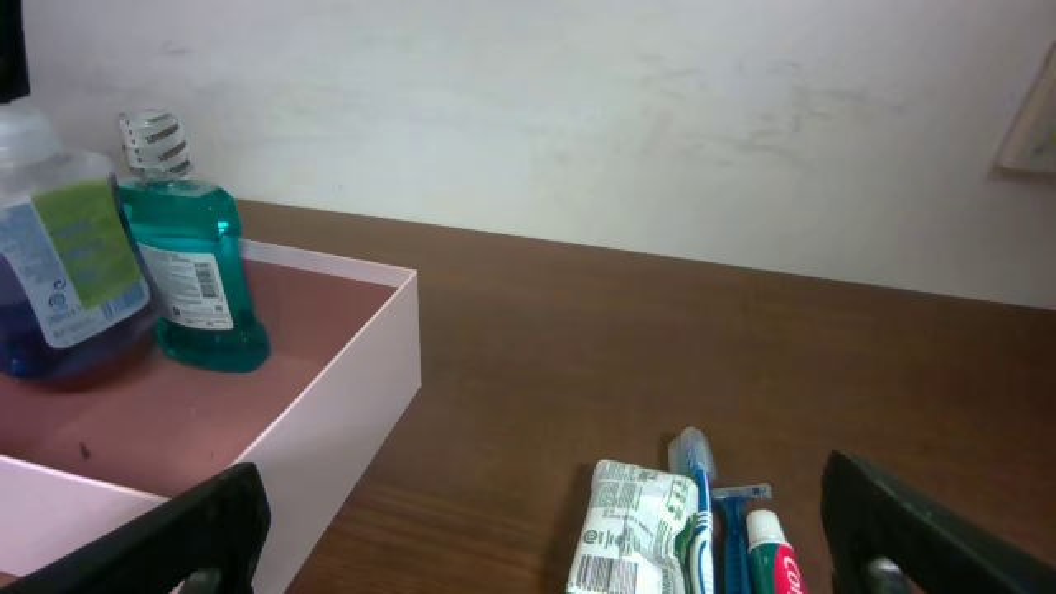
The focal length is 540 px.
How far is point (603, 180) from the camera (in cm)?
59.0
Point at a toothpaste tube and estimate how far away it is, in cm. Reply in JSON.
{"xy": [771, 555], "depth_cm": 25.6}
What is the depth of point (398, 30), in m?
0.556
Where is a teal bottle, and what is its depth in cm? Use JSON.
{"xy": [182, 212], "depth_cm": 31.2}
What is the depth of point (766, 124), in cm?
53.5
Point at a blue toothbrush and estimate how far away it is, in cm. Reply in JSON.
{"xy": [690, 462], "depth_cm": 31.3}
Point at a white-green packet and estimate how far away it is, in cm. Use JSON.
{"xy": [636, 535], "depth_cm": 24.6}
